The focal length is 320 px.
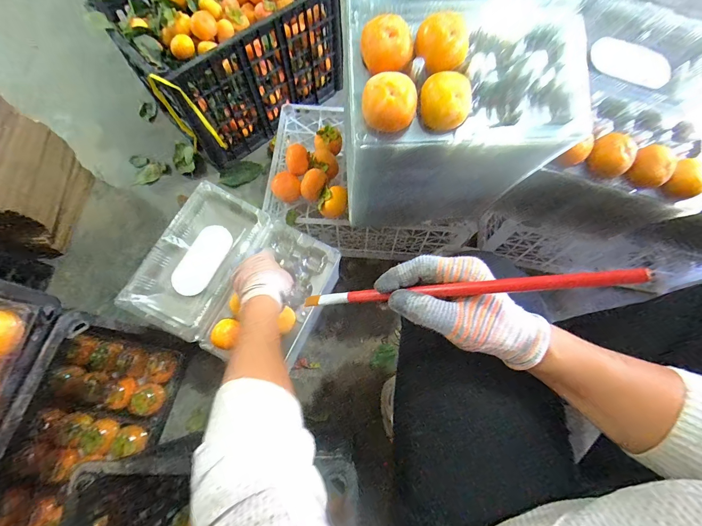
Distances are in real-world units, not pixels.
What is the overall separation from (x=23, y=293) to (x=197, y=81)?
55.3cm

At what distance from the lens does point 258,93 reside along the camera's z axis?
0.83 m

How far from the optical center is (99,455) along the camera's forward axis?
2.056 ft

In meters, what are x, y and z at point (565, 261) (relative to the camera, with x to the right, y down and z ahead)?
(0.512, -0.003, 0.754)

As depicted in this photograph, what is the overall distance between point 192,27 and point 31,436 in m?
0.91

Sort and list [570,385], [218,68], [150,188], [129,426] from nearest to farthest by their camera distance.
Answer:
[570,385]
[129,426]
[218,68]
[150,188]

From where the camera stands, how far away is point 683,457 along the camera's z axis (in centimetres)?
24.4

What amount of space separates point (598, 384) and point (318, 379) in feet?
1.82

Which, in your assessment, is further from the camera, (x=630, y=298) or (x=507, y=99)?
(x=630, y=298)

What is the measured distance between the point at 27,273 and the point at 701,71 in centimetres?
138.1

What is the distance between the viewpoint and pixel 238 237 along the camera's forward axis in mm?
610

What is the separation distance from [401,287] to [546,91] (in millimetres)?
299

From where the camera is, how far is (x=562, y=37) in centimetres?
36.5

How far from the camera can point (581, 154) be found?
0.46 meters

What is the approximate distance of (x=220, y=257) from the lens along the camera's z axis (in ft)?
1.98

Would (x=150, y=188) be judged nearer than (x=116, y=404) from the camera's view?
No

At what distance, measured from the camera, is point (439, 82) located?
1.050 ft

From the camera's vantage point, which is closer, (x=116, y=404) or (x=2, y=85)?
(x=116, y=404)

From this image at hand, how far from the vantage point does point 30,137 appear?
2.351 feet

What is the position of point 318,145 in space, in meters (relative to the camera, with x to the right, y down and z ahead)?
(-0.070, -0.256, 0.686)

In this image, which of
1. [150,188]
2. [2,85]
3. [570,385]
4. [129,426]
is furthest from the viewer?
[2,85]

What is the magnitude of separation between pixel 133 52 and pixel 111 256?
483 mm

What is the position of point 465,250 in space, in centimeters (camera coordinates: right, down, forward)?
(24.7, -2.7, 68.1)
